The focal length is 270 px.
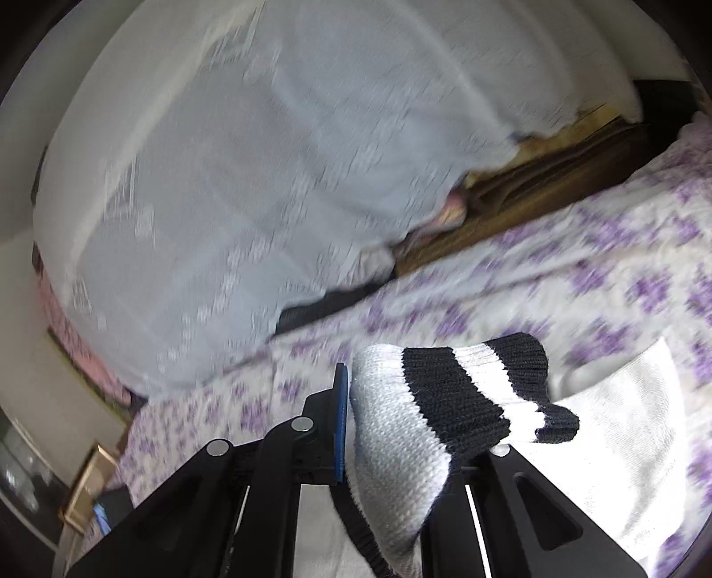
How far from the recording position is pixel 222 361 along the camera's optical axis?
67.5cm

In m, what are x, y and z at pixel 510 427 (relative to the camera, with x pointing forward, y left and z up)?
(0.070, -0.047, -0.039)

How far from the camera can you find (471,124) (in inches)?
12.98

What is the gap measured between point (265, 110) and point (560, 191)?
0.546 m

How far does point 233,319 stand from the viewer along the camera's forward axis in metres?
0.613

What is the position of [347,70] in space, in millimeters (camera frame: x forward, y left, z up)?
(325, 17, 374)

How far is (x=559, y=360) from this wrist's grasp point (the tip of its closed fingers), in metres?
0.183

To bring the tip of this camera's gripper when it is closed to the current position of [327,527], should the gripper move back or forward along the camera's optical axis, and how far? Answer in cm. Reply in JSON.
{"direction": "forward", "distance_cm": 5.7}

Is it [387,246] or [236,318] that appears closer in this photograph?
[387,246]

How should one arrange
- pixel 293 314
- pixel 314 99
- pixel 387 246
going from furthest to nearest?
pixel 293 314
pixel 387 246
pixel 314 99

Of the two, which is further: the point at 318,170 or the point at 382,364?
the point at 318,170

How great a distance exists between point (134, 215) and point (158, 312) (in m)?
0.272

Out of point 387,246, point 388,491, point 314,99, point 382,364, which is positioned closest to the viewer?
point 388,491

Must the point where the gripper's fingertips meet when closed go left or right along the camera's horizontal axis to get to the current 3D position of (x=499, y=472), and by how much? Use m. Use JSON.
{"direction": "right", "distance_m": 0.037}

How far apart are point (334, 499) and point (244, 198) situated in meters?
0.519

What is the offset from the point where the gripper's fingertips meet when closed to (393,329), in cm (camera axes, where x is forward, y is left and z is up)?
(21.0, -4.2, 0.2)

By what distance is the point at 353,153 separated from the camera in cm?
40.1

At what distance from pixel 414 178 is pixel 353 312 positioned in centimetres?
23.9

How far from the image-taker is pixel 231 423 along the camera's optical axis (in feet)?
1.329

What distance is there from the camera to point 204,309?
60.3 centimetres

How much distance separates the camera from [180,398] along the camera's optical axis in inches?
26.28

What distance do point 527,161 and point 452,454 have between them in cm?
50.3

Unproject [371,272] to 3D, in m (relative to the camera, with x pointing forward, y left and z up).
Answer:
(0.524, -0.025, 0.057)

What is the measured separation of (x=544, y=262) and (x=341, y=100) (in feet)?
1.244

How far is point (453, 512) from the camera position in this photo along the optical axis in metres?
0.048

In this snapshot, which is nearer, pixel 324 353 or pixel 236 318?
pixel 324 353

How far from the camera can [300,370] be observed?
0.410 meters
